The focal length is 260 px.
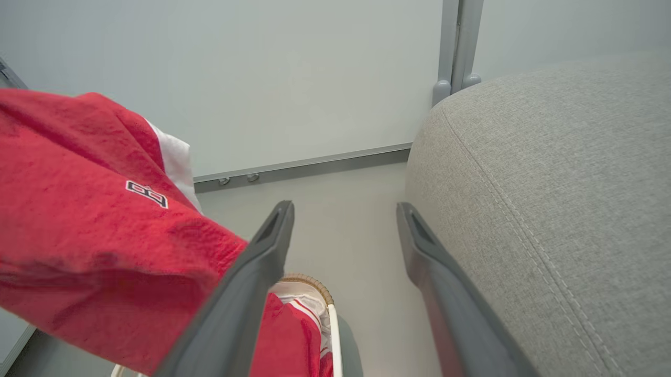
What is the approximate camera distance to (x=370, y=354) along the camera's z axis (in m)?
0.428

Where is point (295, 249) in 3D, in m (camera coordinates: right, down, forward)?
(-0.092, 0.148, 0.605)

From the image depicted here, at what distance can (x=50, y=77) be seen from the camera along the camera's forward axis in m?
0.548

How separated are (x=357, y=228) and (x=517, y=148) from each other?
16.74 inches

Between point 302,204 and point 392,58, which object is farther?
point 302,204

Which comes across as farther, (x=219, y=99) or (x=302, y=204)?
(x=302, y=204)

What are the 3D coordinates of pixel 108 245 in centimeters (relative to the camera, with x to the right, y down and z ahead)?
(-12.1, 3.1, 13.3)

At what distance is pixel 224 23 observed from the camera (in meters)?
0.497

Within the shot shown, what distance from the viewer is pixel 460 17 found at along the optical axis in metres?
0.507

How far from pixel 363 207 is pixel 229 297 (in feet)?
1.983

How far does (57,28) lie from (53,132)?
0.598 metres

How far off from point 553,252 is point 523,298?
0.123 feet

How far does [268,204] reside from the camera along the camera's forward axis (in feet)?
2.407

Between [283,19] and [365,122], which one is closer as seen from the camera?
[283,19]

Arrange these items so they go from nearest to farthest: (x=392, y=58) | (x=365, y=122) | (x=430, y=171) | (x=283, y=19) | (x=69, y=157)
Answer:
(x=69, y=157) < (x=430, y=171) < (x=283, y=19) < (x=392, y=58) < (x=365, y=122)

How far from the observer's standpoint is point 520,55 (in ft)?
1.793

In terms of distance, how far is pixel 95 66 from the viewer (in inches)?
21.23

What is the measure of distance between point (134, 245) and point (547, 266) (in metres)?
0.258

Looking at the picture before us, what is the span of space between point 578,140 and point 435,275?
0.232m

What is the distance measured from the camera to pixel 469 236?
22.9cm

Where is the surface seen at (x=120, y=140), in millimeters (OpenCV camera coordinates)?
(-151, -33, 177)

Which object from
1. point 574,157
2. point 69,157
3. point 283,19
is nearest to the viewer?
point 69,157

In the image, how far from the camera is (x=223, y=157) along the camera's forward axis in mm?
718
